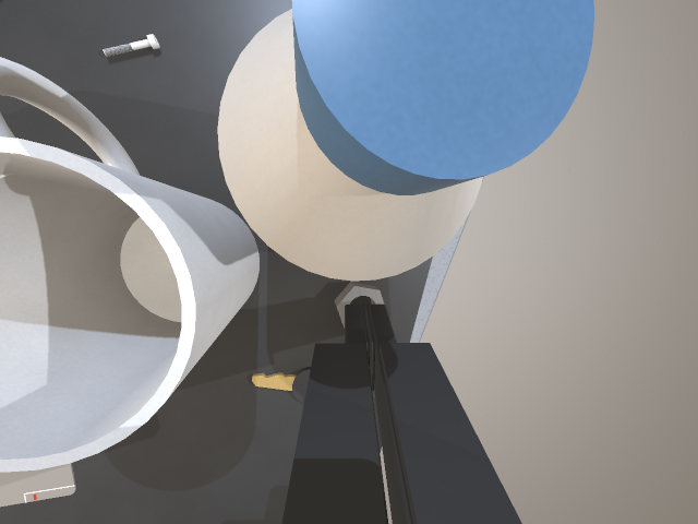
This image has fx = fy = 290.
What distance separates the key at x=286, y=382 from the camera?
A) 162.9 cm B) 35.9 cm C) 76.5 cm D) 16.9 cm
D)
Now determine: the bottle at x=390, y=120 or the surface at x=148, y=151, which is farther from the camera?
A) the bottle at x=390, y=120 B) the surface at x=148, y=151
B)
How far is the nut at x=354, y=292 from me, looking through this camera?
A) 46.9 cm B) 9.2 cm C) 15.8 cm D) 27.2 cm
C)
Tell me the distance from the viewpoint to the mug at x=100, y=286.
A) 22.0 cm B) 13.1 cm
B)
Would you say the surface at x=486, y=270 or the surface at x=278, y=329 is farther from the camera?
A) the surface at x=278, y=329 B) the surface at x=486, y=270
B)
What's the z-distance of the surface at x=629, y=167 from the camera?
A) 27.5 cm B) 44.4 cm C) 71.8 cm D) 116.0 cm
D)
